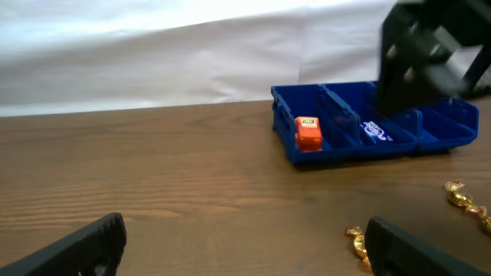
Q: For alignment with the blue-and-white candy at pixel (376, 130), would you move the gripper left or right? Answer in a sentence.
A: From the hand's current position, the blue-and-white candy at pixel (376, 130) is to the right.
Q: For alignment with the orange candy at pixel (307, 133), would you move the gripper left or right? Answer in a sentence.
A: From the hand's current position, the orange candy at pixel (307, 133) is to the right.
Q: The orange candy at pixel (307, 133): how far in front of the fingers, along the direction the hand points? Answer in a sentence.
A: The forward distance from the fingertips along the gripper's axis to the orange candy at pixel (307, 133) is 12.0 in.
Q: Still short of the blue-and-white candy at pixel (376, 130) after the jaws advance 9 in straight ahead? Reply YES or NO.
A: YES.
